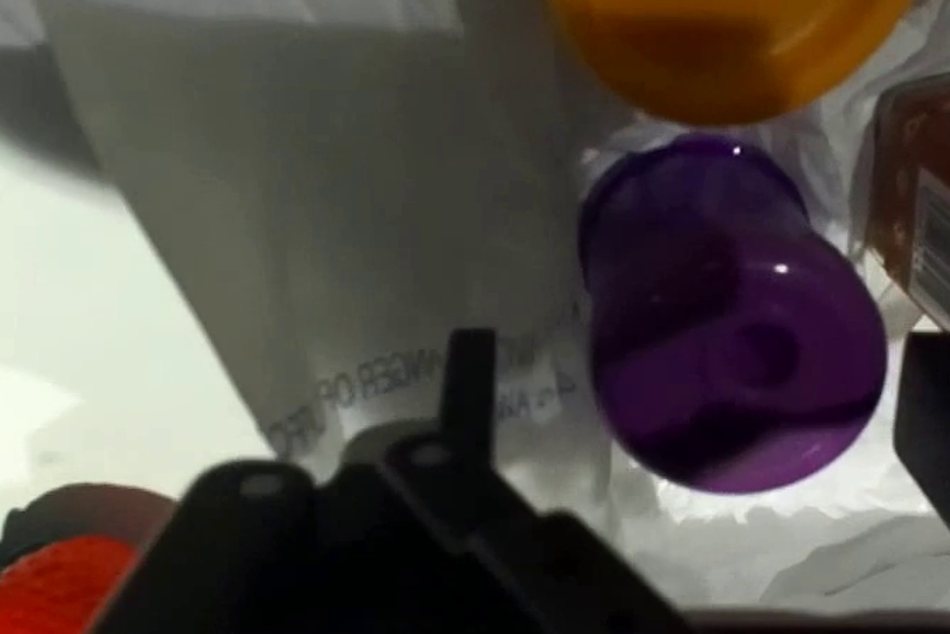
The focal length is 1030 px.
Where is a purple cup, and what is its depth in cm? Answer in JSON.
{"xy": [738, 330], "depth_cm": 15.2}
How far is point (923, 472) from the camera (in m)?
0.157
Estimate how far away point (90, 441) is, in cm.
21.1
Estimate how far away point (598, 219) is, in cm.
18.6
